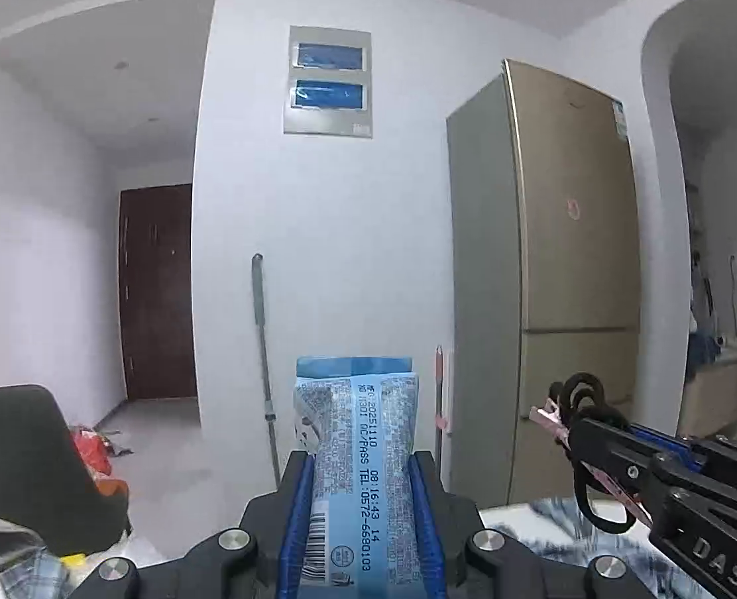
(1) The dark chair at x=22, y=453 is how far from the spot at pixel x=492, y=425?
(A) 62 cm
(B) 91 cm
(C) 43 cm
(D) 132 cm
Solution: (D)
(2) Estimate the true distance between the spot at pixel x=34, y=352 and the fridge at x=545, y=341.
(A) 272 cm
(B) 387 cm
Solution: (A)
(3) the light blue tissue packet at x=356, y=440 further than 5.4 cm from cam
(A) No
(B) Yes
Solution: (B)
(4) If I'm looking through this camera, how far away is the fridge at x=545, y=341?
(A) 71 cm
(B) 31 cm
(C) 47 cm
(D) 107 cm
Solution: (D)
